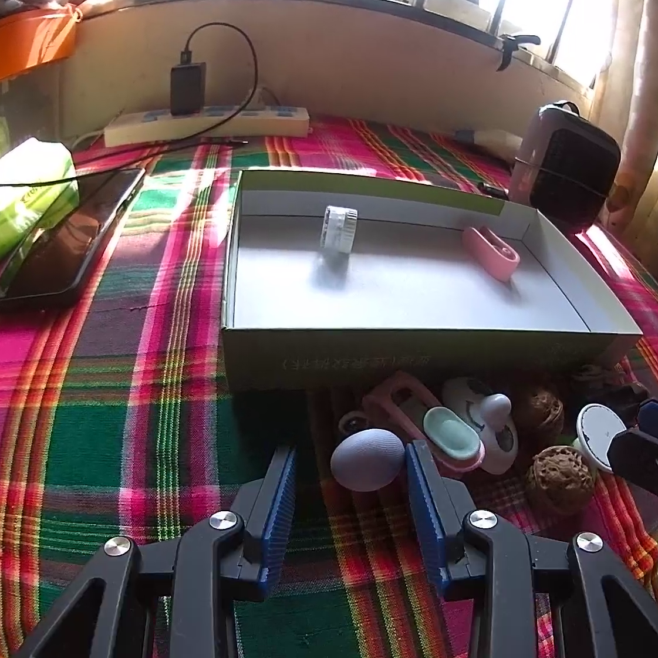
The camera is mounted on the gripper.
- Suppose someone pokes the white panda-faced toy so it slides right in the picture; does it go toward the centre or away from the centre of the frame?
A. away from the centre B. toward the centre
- A
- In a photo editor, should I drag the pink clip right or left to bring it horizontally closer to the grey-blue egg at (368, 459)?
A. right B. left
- B
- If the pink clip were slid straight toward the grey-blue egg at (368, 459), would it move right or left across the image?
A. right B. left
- B
